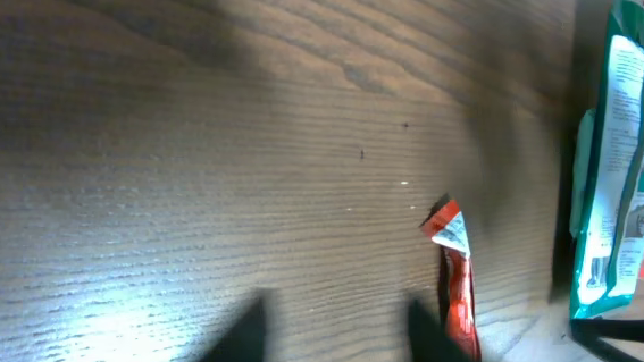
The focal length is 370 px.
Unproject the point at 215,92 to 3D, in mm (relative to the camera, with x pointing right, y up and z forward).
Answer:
(-48, 40, 166)

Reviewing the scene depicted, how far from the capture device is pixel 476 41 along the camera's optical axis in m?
0.26

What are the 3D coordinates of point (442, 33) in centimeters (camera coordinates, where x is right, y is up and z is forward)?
(8.0, 9.8, 24.1)

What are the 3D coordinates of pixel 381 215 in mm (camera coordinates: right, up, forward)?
(36, -21, 224)

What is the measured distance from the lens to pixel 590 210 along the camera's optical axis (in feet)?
1.03

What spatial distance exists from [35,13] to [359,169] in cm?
15.6

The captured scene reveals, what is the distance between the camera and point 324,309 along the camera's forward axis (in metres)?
0.21

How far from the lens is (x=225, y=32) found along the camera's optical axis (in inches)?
6.53

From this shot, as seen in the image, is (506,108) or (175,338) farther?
(506,108)

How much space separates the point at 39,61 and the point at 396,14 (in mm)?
179

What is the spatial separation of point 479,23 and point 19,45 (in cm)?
26.4

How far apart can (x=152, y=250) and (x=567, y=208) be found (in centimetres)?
37.1

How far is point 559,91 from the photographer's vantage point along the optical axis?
0.33 metres

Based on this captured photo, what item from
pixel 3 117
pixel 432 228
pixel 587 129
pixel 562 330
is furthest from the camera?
pixel 562 330

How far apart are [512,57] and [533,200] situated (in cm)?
12.5

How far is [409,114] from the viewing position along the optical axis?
0.755ft

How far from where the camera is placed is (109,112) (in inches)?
5.71

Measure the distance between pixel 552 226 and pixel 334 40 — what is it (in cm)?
28.2

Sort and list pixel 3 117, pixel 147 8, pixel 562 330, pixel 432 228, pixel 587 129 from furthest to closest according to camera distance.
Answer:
pixel 562 330 > pixel 587 129 > pixel 432 228 > pixel 147 8 > pixel 3 117

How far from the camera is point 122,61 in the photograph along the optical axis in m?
0.15

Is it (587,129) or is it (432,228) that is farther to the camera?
(587,129)

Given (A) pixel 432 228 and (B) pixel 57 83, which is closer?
(B) pixel 57 83

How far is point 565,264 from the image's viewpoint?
1.183 feet
